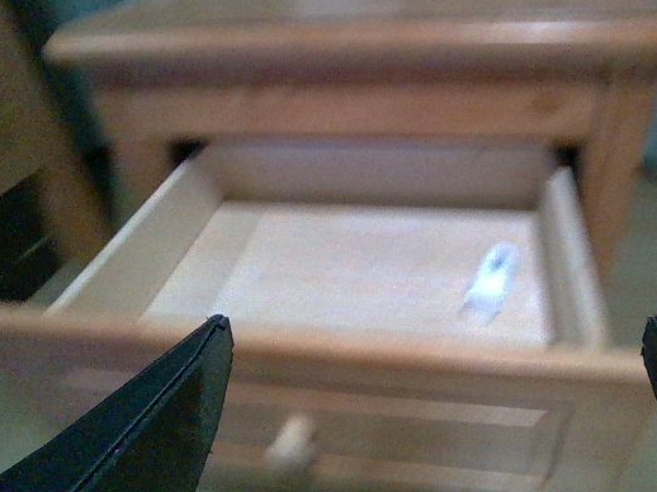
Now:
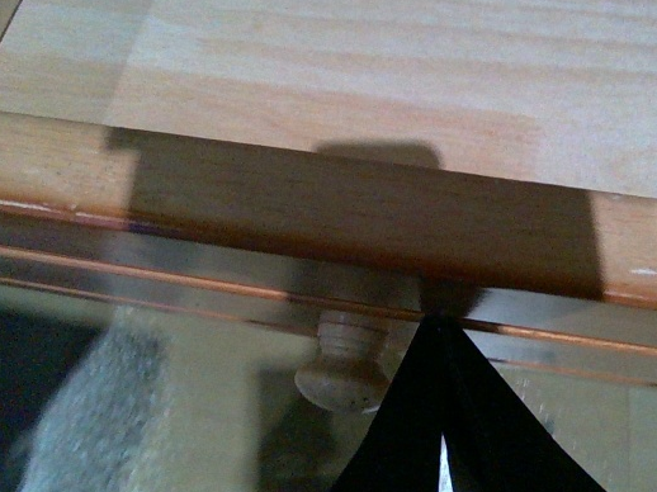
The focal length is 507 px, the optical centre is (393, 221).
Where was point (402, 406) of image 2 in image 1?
on the gripper
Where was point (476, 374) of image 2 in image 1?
on the gripper
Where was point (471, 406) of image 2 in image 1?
on the gripper
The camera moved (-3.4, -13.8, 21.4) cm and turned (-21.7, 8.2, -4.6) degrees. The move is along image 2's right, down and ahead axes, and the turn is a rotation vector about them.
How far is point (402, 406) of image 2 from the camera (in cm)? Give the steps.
Match in image 1: it moves with the camera, so can't triangulate
Depth by eye ≈ 7.3 cm
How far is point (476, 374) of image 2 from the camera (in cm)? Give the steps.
Match in image 1: it moves with the camera, so can't triangulate
Depth by eye ≈ 7.9 cm
